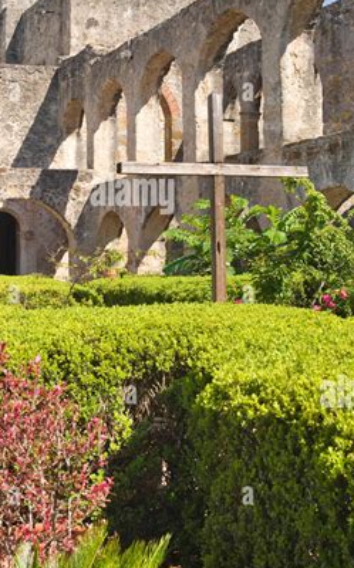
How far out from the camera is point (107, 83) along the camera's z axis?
22.6 meters

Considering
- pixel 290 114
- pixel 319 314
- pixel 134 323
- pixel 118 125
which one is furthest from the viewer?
pixel 118 125

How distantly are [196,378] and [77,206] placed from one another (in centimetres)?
1866

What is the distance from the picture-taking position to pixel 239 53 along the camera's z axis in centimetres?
2281

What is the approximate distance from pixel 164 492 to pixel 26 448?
93 centimetres

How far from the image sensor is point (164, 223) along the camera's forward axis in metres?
20.2

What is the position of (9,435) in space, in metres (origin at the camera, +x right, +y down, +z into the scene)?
(-0.74, 0.67, 4.28)

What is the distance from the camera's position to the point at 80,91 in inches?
980

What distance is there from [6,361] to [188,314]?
4.82 feet

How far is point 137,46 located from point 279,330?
53.3 ft

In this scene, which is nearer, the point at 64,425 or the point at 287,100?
the point at 64,425

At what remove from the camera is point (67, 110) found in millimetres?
25992

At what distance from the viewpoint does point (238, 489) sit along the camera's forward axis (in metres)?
3.89

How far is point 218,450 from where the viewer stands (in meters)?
4.10

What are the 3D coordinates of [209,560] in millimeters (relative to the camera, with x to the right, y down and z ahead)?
(134, 1146, 4081)

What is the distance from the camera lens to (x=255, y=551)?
3.71 metres

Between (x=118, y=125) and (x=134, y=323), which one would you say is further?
(x=118, y=125)

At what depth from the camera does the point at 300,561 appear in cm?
339

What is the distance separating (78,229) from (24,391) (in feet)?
61.0

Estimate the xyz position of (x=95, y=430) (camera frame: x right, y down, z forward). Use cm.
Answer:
(-38, 68, 453)

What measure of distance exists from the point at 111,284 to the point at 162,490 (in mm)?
5424

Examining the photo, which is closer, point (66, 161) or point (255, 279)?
point (255, 279)

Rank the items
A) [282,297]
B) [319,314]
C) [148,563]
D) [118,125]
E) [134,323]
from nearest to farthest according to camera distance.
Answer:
1. [148,563]
2. [134,323]
3. [319,314]
4. [282,297]
5. [118,125]
